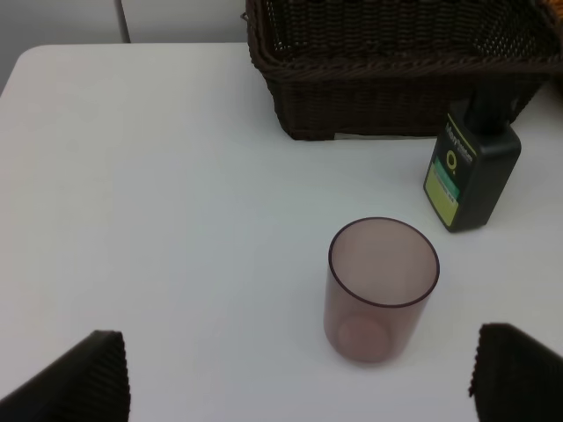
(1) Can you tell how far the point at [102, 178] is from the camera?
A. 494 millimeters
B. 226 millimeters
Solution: A
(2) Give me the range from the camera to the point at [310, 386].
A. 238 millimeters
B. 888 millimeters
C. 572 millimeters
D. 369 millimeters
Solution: D
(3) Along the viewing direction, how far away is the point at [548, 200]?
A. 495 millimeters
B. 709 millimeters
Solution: A
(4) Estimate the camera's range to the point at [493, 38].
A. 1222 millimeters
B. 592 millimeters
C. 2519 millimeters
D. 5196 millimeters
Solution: B
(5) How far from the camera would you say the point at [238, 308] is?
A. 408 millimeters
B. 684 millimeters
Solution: A
